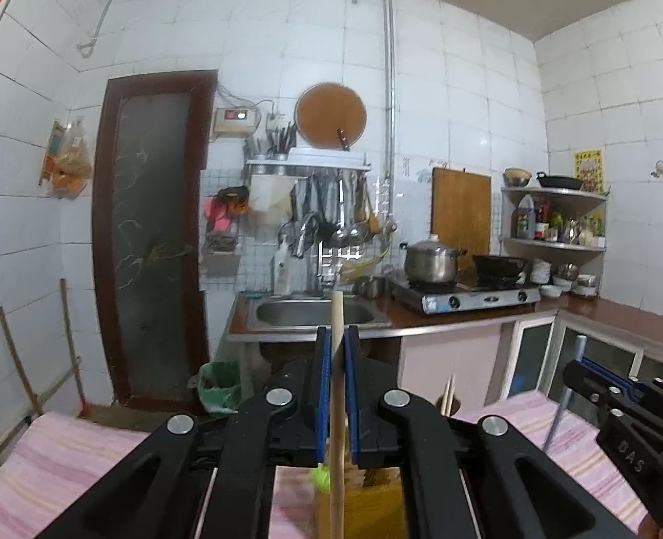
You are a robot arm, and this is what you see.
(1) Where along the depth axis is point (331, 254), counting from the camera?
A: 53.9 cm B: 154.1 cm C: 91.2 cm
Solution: B
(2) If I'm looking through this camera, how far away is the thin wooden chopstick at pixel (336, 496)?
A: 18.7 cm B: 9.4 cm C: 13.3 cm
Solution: B
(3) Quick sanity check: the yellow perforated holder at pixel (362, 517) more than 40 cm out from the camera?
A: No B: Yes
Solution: A
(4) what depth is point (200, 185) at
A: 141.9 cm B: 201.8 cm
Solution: A
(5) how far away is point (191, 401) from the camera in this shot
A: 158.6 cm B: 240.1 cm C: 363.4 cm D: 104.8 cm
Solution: A
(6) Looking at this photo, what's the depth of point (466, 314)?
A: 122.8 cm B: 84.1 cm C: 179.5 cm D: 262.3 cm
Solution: A
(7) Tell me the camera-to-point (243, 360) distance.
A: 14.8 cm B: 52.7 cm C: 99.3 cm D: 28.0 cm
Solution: C
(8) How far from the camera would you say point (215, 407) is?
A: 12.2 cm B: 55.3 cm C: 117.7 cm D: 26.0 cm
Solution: C
